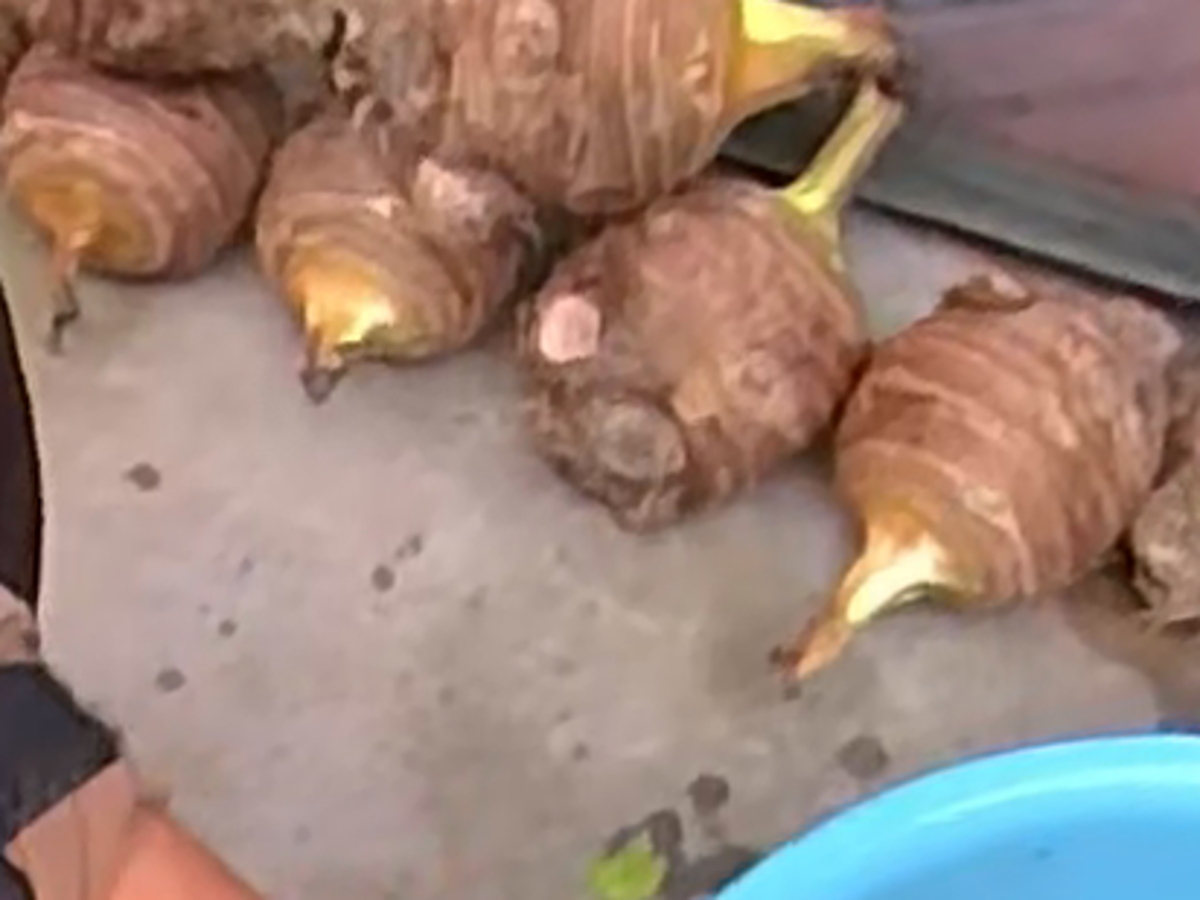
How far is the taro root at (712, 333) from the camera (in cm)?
77.5
